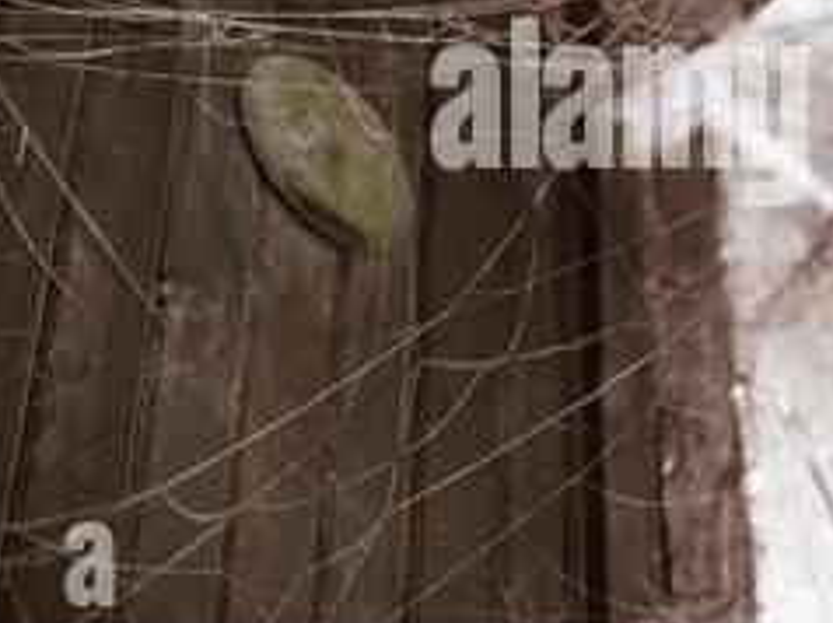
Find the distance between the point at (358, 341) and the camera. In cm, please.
196 cm
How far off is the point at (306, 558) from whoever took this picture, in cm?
184 cm
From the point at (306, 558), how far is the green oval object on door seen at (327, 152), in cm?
36 cm
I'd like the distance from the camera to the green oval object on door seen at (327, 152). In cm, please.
199 cm
